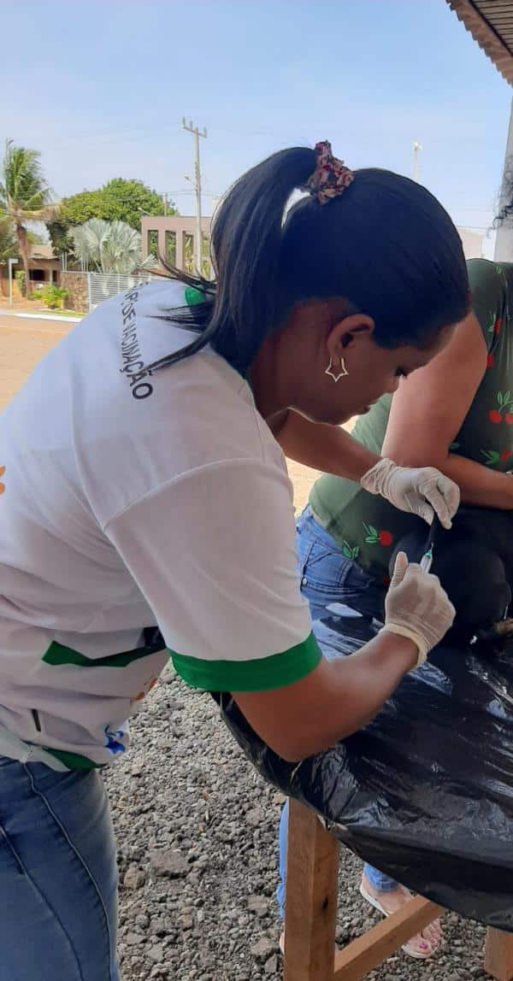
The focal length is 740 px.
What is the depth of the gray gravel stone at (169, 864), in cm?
177.8
